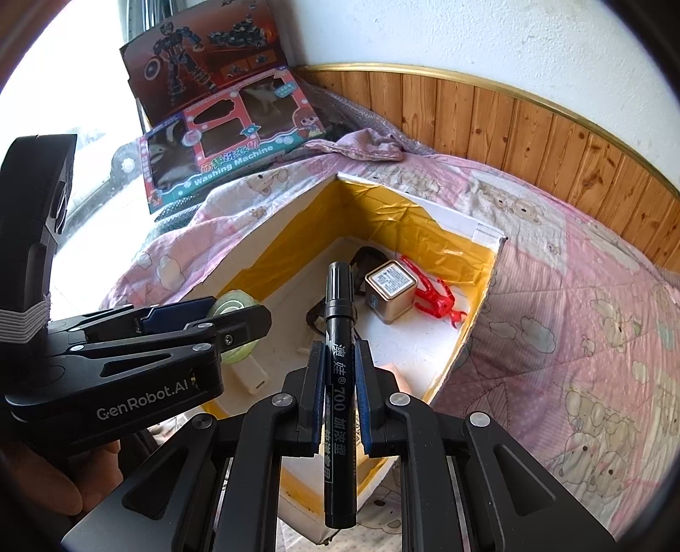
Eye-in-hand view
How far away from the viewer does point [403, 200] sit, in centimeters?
28.5 cm
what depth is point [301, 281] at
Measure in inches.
14.3 in
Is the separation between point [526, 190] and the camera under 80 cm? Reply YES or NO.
YES
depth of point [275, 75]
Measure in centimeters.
55.1 cm
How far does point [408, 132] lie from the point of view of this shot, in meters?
0.588 m
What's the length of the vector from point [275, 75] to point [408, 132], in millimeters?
407 mm
